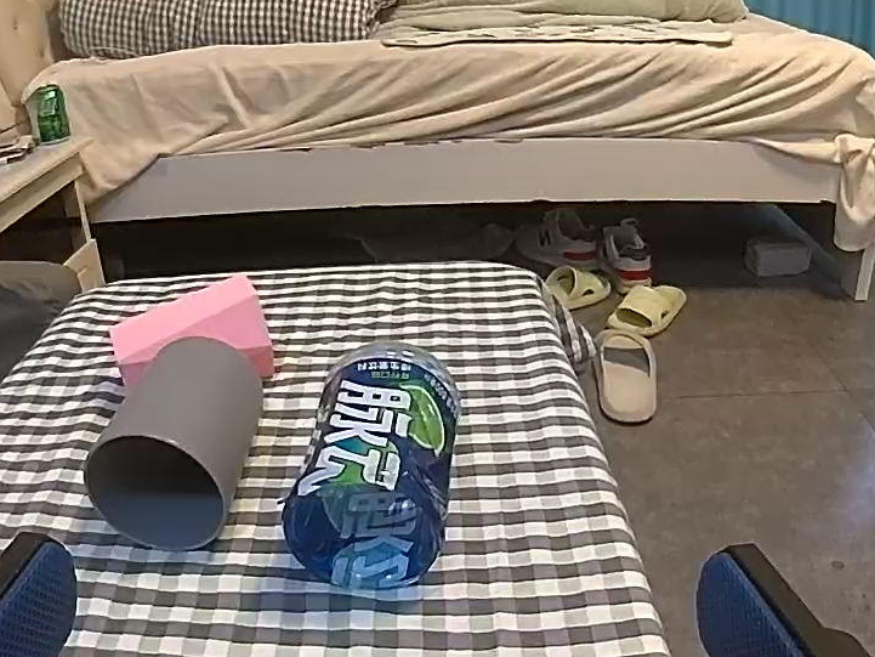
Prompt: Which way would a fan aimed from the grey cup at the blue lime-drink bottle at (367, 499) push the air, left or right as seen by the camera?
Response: right

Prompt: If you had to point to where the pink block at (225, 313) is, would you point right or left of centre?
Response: left

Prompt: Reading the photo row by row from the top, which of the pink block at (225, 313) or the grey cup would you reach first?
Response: the pink block

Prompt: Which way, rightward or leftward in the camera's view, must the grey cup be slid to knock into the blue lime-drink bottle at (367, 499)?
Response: rightward

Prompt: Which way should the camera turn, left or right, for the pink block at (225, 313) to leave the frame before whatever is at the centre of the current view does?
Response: right

